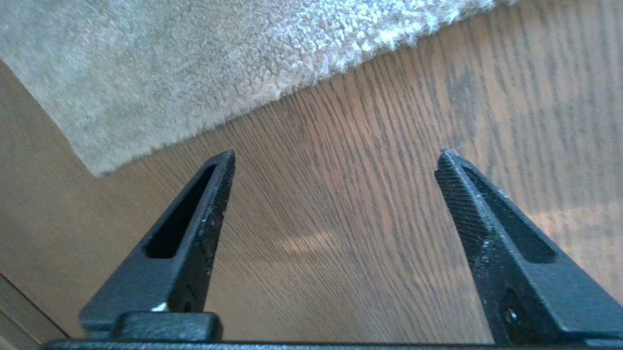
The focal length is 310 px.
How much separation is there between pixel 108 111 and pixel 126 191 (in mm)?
94

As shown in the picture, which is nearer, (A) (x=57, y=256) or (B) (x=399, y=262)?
(B) (x=399, y=262)

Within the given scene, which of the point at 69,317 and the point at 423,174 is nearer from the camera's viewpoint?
the point at 423,174

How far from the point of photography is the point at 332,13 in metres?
0.192

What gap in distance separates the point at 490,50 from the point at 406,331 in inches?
10.02

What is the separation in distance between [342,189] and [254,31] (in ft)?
0.438

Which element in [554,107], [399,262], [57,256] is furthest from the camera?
[57,256]

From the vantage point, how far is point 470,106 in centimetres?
20.3

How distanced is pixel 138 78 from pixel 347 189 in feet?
0.624

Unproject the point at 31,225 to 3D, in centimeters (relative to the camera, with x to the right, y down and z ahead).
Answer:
(-38.7, 6.8, 42.6)

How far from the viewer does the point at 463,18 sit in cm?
17.8

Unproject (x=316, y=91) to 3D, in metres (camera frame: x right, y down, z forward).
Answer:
(0.003, -0.061, 0.225)

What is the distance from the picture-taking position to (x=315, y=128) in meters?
0.240

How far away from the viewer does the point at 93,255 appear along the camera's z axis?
420mm

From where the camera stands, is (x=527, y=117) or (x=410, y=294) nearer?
(x=527, y=117)

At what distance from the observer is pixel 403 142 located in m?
0.228

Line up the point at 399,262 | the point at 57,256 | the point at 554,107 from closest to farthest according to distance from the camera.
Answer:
the point at 554,107, the point at 399,262, the point at 57,256

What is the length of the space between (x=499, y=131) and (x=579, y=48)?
5.9cm

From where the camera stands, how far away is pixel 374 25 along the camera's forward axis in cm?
19.0

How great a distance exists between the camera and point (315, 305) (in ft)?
1.058

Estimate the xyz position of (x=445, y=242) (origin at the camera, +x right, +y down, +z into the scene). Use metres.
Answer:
(0.106, 0.053, 0.248)

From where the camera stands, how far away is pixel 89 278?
45.8cm

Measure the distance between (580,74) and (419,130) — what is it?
9.4 cm
